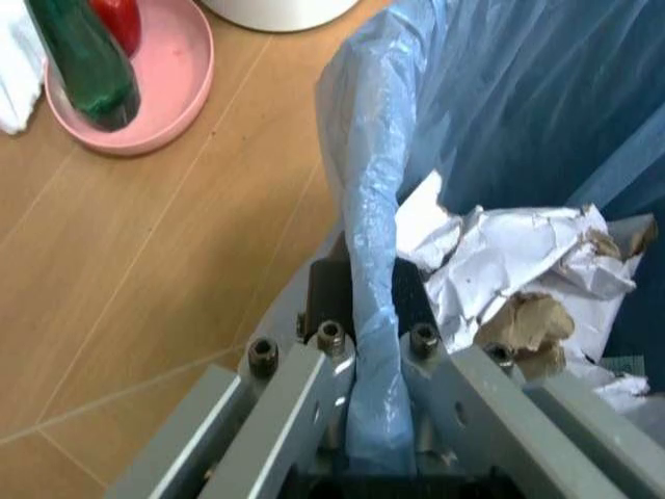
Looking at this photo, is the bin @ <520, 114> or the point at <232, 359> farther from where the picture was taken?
point at <232, 359>
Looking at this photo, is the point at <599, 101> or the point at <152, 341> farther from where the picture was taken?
point at <152, 341>
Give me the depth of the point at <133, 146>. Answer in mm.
403
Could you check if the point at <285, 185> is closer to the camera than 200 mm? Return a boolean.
False
